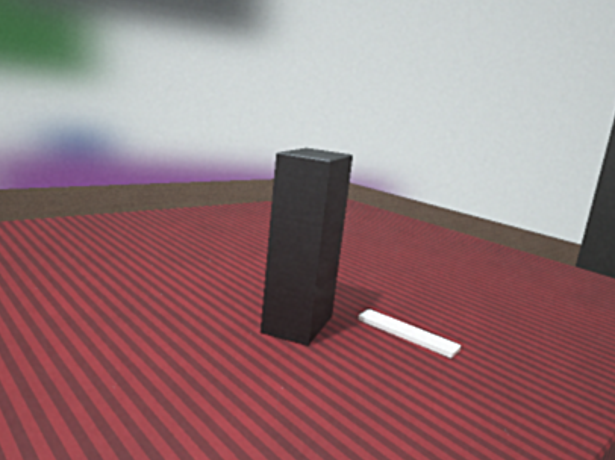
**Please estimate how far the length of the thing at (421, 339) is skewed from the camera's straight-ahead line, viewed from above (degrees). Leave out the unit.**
53

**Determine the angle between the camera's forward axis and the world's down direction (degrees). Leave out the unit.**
75

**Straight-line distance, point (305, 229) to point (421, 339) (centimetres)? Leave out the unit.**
13

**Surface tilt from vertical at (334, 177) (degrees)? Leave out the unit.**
1

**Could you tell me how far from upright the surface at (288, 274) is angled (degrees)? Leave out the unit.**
0

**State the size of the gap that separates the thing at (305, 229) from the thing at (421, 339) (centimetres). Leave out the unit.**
2

